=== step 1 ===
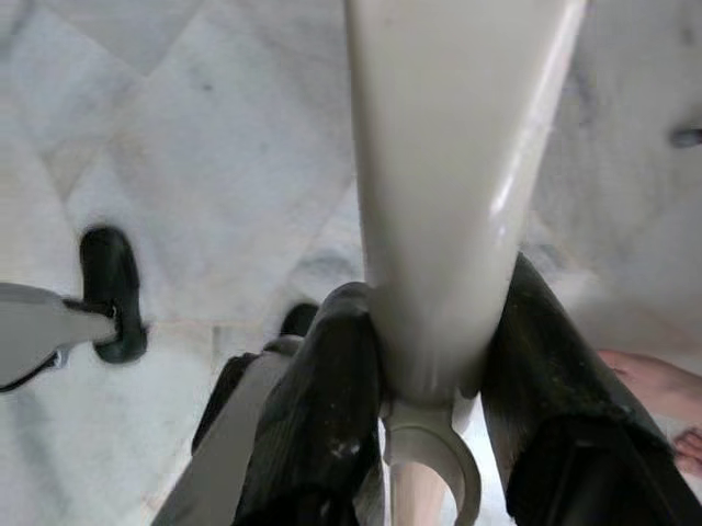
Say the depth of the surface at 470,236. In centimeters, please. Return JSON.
{"result_cm": 5.7}

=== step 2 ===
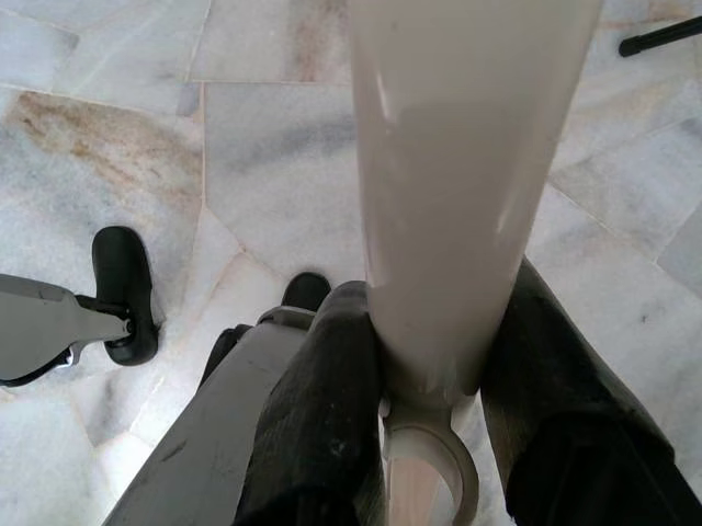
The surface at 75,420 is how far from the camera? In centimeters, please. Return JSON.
{"result_cm": 65.0}

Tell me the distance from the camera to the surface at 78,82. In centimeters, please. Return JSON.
{"result_cm": 61.7}

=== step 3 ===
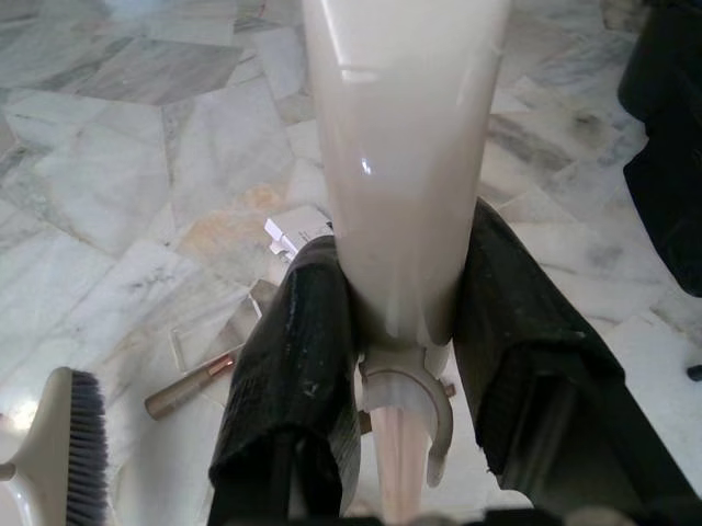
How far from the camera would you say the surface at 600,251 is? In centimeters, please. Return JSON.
{"result_cm": 90.9}

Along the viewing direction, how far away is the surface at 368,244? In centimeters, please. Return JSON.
{"result_cm": 6.4}

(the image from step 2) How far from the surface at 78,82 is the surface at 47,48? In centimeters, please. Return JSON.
{"result_cm": 5.8}

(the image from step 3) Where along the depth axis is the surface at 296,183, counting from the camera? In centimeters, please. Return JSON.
{"result_cm": 106.1}

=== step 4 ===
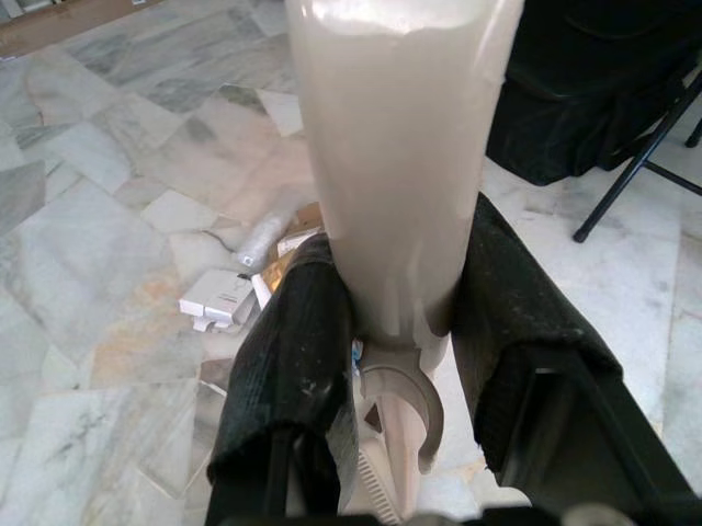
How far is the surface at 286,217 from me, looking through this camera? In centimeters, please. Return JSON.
{"result_cm": 102.7}

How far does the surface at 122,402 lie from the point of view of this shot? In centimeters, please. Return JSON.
{"result_cm": 82.7}

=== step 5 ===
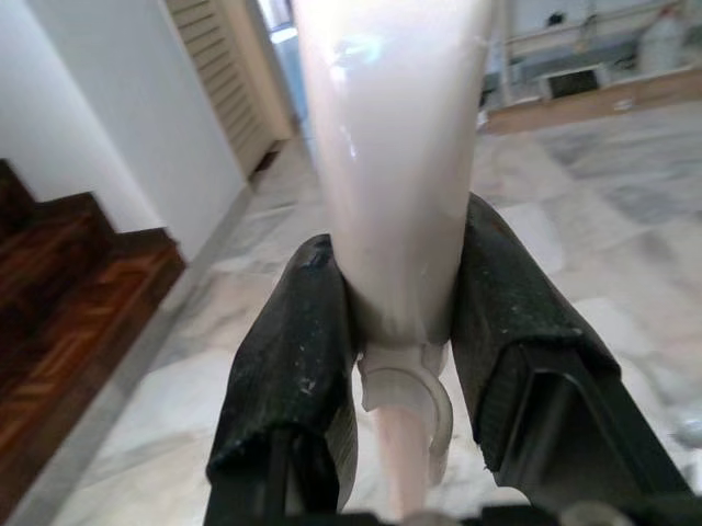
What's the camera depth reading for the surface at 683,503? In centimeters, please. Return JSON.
{"result_cm": 7.4}

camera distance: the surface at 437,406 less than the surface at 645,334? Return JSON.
{"result": true}

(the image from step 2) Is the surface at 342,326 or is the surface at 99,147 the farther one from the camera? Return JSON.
{"result": "surface at 99,147"}

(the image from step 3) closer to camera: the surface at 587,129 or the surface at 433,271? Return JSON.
{"result": "surface at 433,271"}

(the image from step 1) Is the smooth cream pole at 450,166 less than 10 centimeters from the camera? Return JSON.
{"result": true}

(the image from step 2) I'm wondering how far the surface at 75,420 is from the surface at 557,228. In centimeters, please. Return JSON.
{"result_cm": 77.8}

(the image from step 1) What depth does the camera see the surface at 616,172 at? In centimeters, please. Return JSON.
{"result_cm": 65.0}

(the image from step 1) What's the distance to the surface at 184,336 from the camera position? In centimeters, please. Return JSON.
{"result_cm": 65.4}

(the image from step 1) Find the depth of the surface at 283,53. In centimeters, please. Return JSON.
{"result_cm": 61.7}

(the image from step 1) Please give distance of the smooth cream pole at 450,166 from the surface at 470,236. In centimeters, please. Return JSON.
{"result_cm": 0.9}

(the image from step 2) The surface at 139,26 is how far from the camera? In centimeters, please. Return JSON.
{"result_cm": 61.3}

